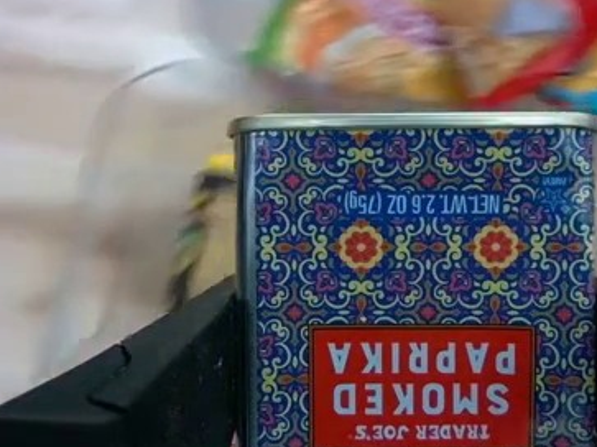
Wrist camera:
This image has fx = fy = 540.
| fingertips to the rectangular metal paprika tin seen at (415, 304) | 2 centimeters |
